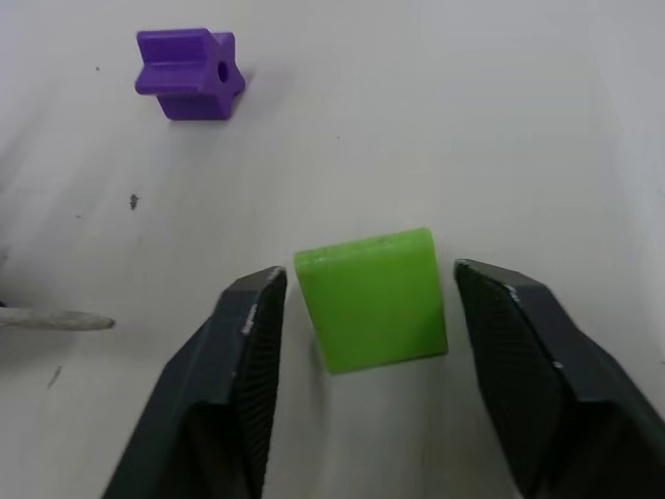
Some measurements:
which farther the point at (368, 383) or the point at (91, 214) - The point at (91, 214)
which farther the point at (316, 274) or the point at (233, 203) - The point at (233, 203)
which farther the point at (604, 168) or the point at (499, 399) - The point at (604, 168)
